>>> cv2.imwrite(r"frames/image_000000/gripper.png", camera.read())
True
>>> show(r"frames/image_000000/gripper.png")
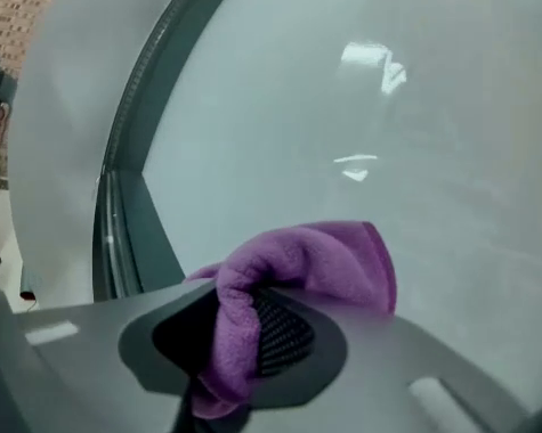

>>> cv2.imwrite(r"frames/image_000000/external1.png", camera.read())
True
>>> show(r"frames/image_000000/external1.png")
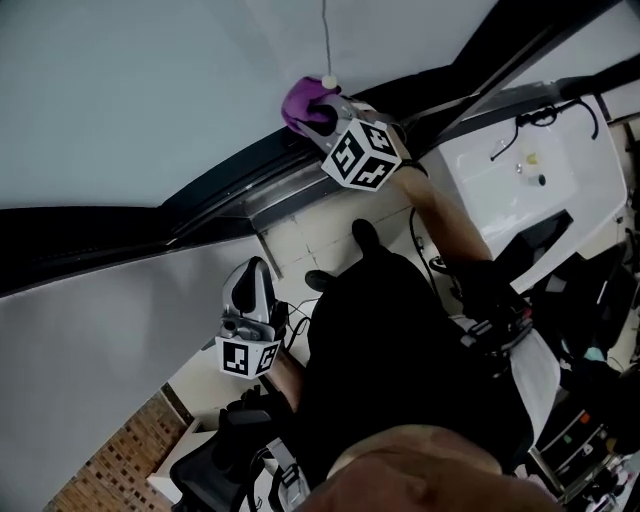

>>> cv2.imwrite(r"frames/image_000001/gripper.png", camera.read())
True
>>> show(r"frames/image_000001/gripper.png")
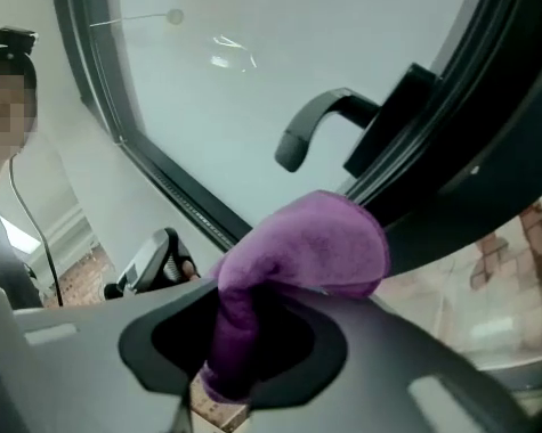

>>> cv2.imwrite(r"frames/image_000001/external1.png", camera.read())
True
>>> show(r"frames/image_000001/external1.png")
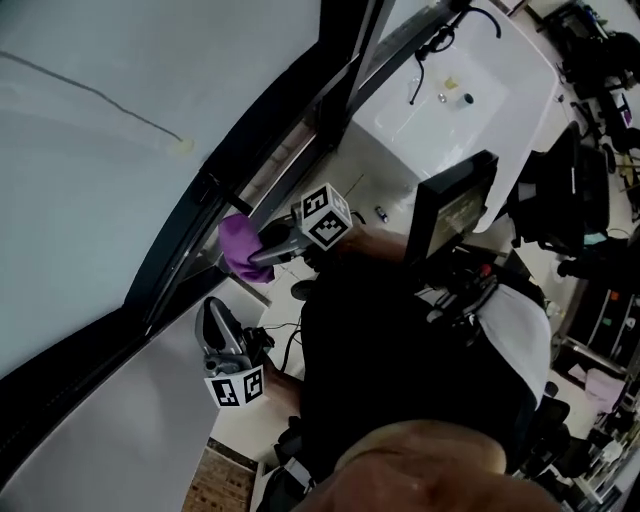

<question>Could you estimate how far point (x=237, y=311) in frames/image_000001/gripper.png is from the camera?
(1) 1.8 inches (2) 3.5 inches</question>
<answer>(2) 3.5 inches</answer>
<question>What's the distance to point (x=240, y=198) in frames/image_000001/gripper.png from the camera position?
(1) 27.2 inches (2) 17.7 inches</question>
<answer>(2) 17.7 inches</answer>
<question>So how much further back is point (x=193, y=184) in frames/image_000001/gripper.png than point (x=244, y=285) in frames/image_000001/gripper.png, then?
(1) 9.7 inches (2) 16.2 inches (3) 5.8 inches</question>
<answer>(2) 16.2 inches</answer>
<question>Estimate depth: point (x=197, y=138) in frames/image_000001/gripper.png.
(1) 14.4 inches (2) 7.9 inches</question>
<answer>(1) 14.4 inches</answer>
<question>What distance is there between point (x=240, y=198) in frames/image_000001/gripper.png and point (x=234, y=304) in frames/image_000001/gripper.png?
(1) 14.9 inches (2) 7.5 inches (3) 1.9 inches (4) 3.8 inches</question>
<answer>(1) 14.9 inches</answer>
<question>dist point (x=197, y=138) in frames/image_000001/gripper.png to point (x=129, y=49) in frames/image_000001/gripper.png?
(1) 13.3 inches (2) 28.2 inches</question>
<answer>(1) 13.3 inches</answer>
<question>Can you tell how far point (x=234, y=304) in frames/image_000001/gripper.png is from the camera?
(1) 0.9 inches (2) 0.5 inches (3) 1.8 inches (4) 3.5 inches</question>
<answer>(4) 3.5 inches</answer>
